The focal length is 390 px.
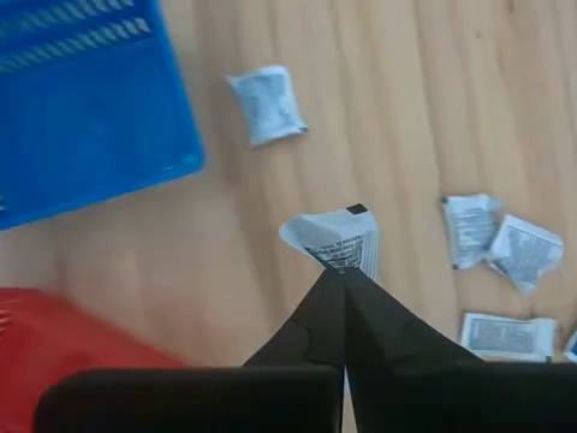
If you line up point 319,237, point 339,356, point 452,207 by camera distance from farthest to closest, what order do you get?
point 452,207 → point 319,237 → point 339,356

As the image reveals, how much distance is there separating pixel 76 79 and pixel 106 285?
13.6cm

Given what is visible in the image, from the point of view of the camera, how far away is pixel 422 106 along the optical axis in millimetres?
258

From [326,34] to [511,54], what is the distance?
0.13 metres

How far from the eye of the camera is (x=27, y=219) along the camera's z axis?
0.692ft

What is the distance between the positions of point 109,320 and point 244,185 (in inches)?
4.98

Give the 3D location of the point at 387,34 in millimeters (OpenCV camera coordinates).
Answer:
(67, -122, 258)

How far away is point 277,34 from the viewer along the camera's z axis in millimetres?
259

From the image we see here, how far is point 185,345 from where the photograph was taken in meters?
0.26

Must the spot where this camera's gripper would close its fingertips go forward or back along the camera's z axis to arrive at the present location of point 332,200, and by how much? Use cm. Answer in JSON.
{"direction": "forward", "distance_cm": 15.1}

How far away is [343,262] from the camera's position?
0.384ft

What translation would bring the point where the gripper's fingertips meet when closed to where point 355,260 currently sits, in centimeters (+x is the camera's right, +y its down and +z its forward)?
(0.5, -0.6, 1.1)

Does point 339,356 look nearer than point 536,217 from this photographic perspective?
Yes

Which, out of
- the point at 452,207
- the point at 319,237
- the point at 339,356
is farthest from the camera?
the point at 452,207

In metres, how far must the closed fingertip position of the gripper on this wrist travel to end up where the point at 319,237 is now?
0.02

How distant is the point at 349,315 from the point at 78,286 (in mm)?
237

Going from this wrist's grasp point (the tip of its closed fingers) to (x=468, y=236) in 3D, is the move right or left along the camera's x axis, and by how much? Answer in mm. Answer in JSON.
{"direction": "right", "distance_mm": 103}

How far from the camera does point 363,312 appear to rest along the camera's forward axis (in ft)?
0.26

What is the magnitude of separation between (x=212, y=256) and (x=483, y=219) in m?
0.18

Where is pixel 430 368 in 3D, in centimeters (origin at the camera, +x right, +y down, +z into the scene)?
(2.1, 2.2, 5.6)

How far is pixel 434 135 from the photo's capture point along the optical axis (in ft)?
0.85

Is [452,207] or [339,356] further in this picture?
[452,207]

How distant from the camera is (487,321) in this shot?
25.7 centimetres

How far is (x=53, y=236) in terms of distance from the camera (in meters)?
0.26

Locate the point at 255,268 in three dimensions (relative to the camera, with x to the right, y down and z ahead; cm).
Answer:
(-2.2, 3.5, 26.1)

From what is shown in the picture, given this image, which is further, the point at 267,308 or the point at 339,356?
the point at 267,308

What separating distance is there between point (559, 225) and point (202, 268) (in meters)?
0.24
